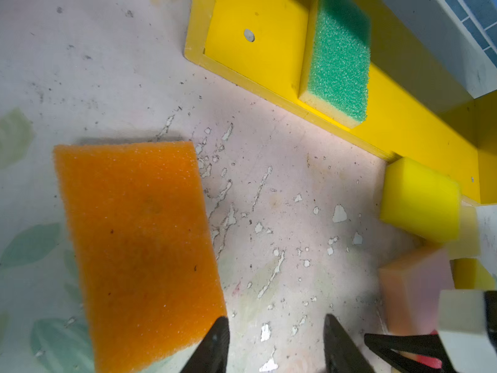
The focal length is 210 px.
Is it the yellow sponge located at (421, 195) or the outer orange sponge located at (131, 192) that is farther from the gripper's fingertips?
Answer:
The yellow sponge
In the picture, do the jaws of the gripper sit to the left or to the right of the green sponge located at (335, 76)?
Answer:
Left
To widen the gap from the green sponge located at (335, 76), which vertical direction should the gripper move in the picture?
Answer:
Down
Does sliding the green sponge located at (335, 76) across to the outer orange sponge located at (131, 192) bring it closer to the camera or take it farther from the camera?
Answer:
Closer
